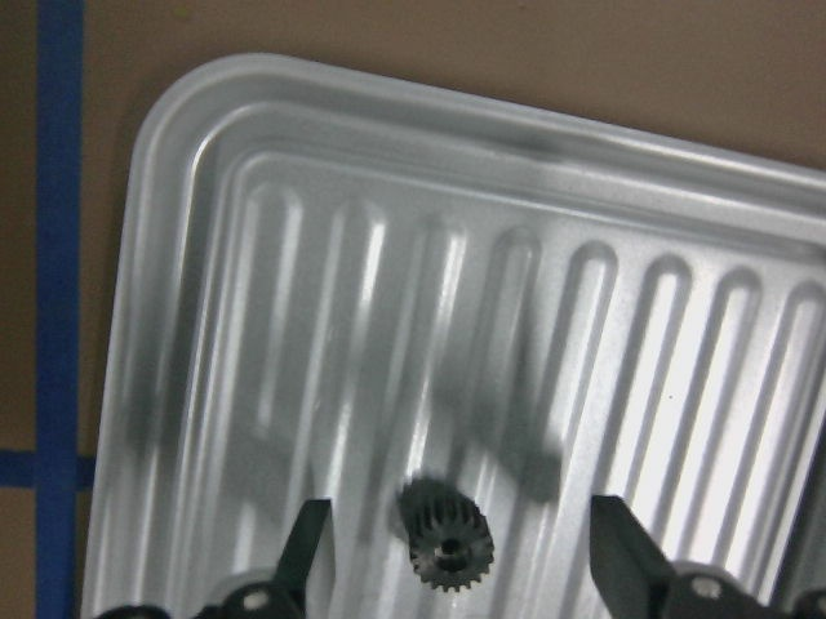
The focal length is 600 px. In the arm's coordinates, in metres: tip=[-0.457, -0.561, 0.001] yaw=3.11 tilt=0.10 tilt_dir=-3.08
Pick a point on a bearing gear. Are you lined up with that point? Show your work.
Bearing gear: at (445, 548)
Going straight down, the gripper lands at: (459, 525)
Offset right in the picture ≈ -0.005 m
Offset up in the picture ≈ -0.001 m
Picture right, in the arm's axes = (cos(yaw), sin(yaw)) = (cos(3.11), sin(3.11)) = (-1.000, 0.032)
Picture up, in the arm's axes = (-sin(yaw), cos(yaw)) = (-0.032, -1.000)
Move = offset right · picture right + offset up · picture up = -0.005 · (-1.000, 0.032) + (-0.001) · (-0.032, -1.000) = (0.005, 0.001) m
Target = tip + move = (-0.457, -0.561) + (0.005, 0.001) = (-0.452, -0.560) m
Length of the move = √(0.005² + 0.001²) = 0.005 m
Lined up (within 0.02 m)? 0.005 < 0.02, so yes
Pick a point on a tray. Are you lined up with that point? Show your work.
Tray: at (181, 142)
Going straight down, the gripper lands at: (459, 525)
Offset right in the picture ≈ -0.063 m
Offset up in the picture ≈ 0.100 m
Picture right, in the arm's axes = (cos(yaw), sin(yaw)) = (cos(3.11), sin(3.11)) = (-1.000, 0.032)
Picture up, in the arm's axes = (-sin(yaw), cos(yaw)) = (-0.032, -1.000)
Move = offset right · picture right + offset up · picture up = -0.063 · (-1.000, 0.032) + 0.100 · (-0.032, -1.000) = (0.060, -0.102) m
Target = tip + move = (-0.457, -0.561) + (0.060, -0.102) = (-0.397, -0.663) m
Length of the move = √(0.060² + (-0.102)²) = 0.118 m
Lined up (within 0.02 m)? 0.118 ≥ 0.02, so no
